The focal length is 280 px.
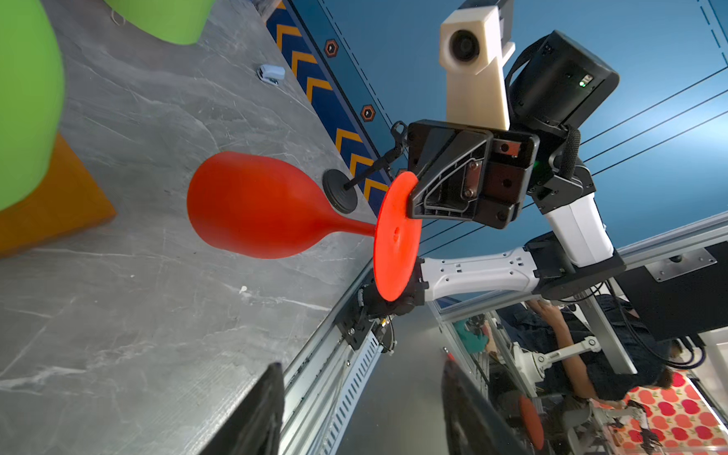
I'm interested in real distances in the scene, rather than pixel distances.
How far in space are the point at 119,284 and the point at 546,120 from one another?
450mm

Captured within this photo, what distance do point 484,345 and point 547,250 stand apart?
1.926 ft

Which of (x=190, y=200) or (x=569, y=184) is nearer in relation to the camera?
(x=190, y=200)

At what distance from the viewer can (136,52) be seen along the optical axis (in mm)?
409

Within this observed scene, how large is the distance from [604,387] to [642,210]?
95.5 cm

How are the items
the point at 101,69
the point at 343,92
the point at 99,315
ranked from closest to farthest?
the point at 99,315 → the point at 101,69 → the point at 343,92

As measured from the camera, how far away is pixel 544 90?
244mm

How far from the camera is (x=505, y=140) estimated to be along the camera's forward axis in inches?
8.25

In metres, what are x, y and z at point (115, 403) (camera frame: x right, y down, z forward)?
(-0.227, 0.150, 0.259)

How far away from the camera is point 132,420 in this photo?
263mm

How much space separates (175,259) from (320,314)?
0.787 feet

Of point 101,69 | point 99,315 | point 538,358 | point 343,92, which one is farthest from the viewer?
point 538,358

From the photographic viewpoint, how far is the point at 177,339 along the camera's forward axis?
0.315 meters

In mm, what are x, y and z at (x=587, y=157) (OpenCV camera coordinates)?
(501, -148, 619)

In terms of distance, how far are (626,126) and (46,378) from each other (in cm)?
93.6

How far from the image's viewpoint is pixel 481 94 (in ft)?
0.655

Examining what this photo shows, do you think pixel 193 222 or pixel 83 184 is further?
pixel 83 184

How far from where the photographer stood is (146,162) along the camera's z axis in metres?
0.359

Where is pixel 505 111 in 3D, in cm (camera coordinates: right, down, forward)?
(10.5, -8.0, 20.4)

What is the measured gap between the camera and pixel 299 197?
7.67 inches

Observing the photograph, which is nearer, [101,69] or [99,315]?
[99,315]

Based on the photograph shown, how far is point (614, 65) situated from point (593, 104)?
477 mm

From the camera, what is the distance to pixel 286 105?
66.5cm
